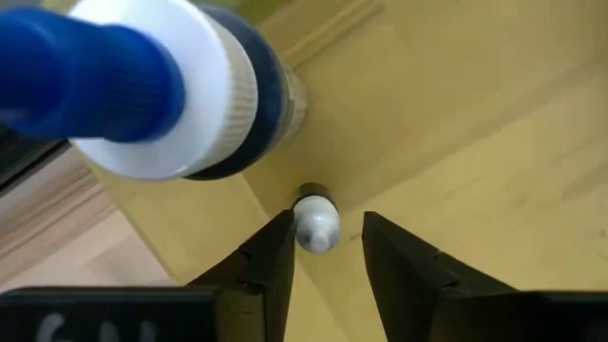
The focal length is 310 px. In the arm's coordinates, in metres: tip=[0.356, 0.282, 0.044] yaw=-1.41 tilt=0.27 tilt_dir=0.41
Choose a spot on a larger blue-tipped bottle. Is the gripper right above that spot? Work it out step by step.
Larger blue-tipped bottle: at (142, 81)
Spot straight below the gripper: (334, 227)
Error right in the image ≈ -0.024 m
Error up in the image ≈ 0.035 m
Image right, in the arm's axes = (cos(yaw), sin(yaw)) = (cos(-1.41), sin(-1.41)) = (0.160, -0.987)
Image up, in the arm's axes = (-sin(yaw), cos(yaw)) = (0.987, 0.160)
Move = error right * image right + error up * image up = -0.024 * (0.160, -0.987) + 0.035 * (0.987, 0.160) = (0.031, 0.029) m
Goal = tip + move = (0.356, 0.282) + (0.031, 0.029) = (0.387, 0.311) m
Length of the move = sqrt(0.031^2 + 0.029^2) = 0.042 m
Lined up (within 0.02 m)? 0.042 >= 0.02, so no
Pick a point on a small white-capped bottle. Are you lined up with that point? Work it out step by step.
Small white-capped bottle: at (315, 221)
Spot straight below the gripper: (334, 227)
Error right in the image ≈ -0.007 m
Error up in the image ≈ 0.003 m
Image right, in the arm's axes = (cos(yaw), sin(yaw)) = (cos(-1.41), sin(-1.41)) = (0.160, -0.987)
Image up, in the arm's axes = (-sin(yaw), cos(yaw)) = (0.987, 0.160)
Move = error right * image right + error up * image up = -0.007 * (0.160, -0.987) + 0.003 * (0.987, 0.160) = (0.002, 0.007) m
Goal = tip + move = (0.356, 0.282) + (0.002, 0.007) = (0.358, 0.289) m
Length of the move = sqrt(0.002^2 + 0.007^2) = 0.007 m
Lined up (within 0.02 m)? 0.007 < 0.02, so yes
